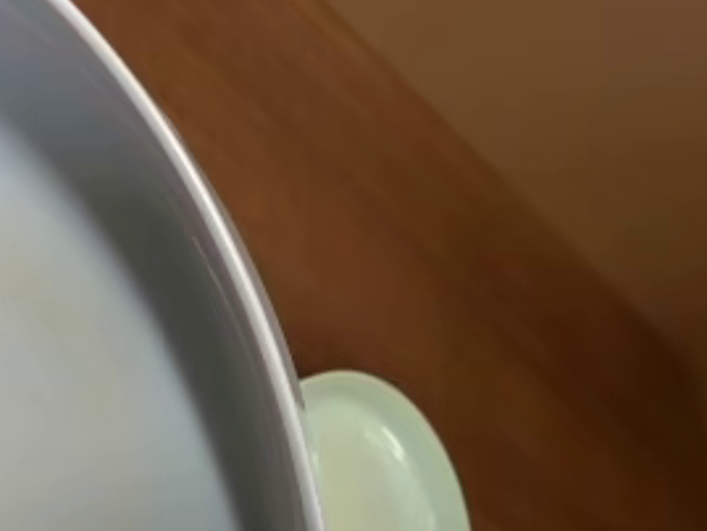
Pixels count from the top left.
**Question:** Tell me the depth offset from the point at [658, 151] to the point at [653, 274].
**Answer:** 13.4 cm

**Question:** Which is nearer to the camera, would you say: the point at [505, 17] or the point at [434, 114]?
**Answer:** The point at [505, 17]

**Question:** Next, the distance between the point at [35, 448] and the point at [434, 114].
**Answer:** 48.5 cm

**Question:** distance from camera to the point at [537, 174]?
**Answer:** 61.6 cm

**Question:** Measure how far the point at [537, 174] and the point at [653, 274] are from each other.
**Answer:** 16.6 cm

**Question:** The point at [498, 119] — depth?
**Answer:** 57.0 cm

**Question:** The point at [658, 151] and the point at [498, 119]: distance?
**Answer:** 11.0 cm

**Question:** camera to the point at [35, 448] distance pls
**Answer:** 11.5 cm

